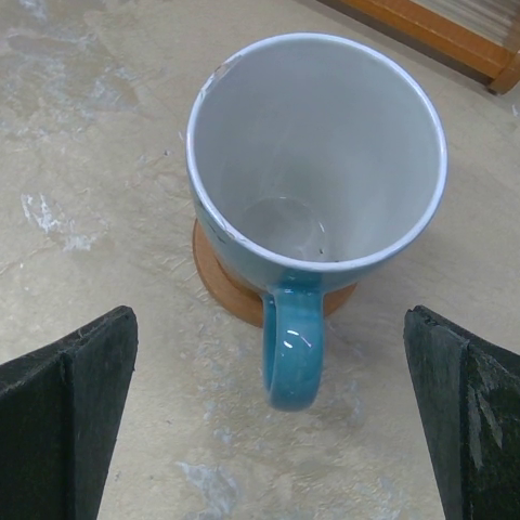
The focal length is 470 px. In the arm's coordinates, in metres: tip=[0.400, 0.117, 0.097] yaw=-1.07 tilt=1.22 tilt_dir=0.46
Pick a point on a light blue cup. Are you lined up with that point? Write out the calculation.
Light blue cup: at (319, 157)
Going straight down, the gripper lands at: (269, 317)
Error right in the picture ~ 0.023 m
Error up in the picture ~ 0.076 m
Picture right, in the arm's axes = (cos(yaw), sin(yaw)) = (cos(-1.07), sin(-1.07)) = (0.480, -0.877)
Picture up, in the arm's axes = (-sin(yaw), cos(yaw)) = (0.877, 0.480)
Move = error right * picture right + error up * picture up = 0.023 * (0.480, -0.877) + 0.076 * (0.877, 0.480) = (0.078, 0.016) m
Goal = tip + move = (0.400, 0.117) + (0.078, 0.016) = (0.478, 0.133) m
Length of the move = sqrt(0.078**2 + 0.016**2) = 0.080 m
Lined up (within 0.02 m)? 0.080 >= 0.02, so no
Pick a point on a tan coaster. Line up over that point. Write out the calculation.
Tan coaster: at (242, 302)
Going straight down, the gripper lands at: (269, 317)
Error right in the picture ~ -0.007 m
Error up in the picture ~ 0.024 m
Picture right, in the arm's axes = (cos(yaw), sin(yaw)) = (cos(-1.07), sin(-1.07)) = (0.480, -0.877)
Picture up, in the arm's axes = (-sin(yaw), cos(yaw)) = (0.877, 0.480)
Move = error right * picture right + error up * picture up = -0.007 * (0.480, -0.877) + 0.024 * (0.877, 0.480) = (0.018, 0.018) m
Goal = tip + move = (0.400, 0.117) + (0.018, 0.018) = (0.418, 0.135) m
Length of the move = sqrt(0.018**2 + 0.018**2) = 0.025 m
Lined up already (within 0.02 m)? 0.025 >= 0.02, so no
